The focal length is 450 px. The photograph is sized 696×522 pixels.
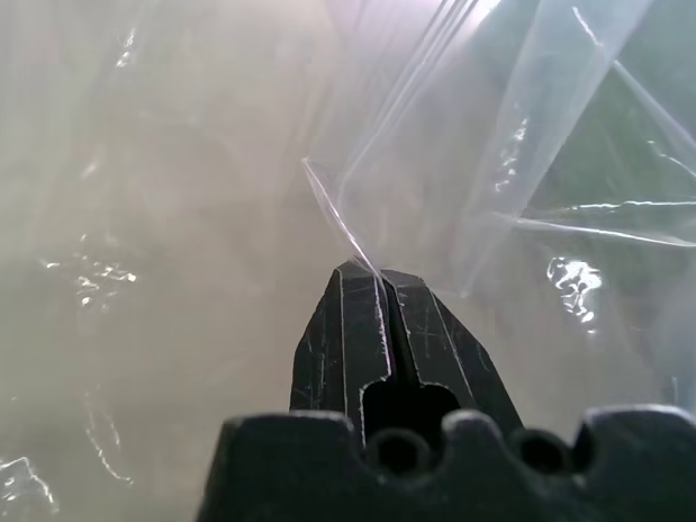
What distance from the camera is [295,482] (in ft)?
0.163

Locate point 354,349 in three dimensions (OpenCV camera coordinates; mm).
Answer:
(1, 13, 67)

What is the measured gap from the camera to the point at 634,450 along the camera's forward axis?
53 mm

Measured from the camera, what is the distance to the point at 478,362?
0.069m

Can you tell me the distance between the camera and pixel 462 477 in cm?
5.2

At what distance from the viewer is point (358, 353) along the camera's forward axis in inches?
2.59

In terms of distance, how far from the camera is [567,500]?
0.047 meters

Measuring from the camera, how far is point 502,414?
0.201 feet

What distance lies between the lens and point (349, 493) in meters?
0.049

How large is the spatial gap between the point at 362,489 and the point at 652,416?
4.0cm

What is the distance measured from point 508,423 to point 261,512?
0.034 metres

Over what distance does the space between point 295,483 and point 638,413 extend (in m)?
0.046

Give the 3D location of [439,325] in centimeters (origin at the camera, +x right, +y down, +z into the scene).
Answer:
(1.5, 1.1, 7.4)

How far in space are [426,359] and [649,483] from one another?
0.097 feet

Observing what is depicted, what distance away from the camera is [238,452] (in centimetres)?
5.4

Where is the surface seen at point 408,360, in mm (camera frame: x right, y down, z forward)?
(9, 15, 67)
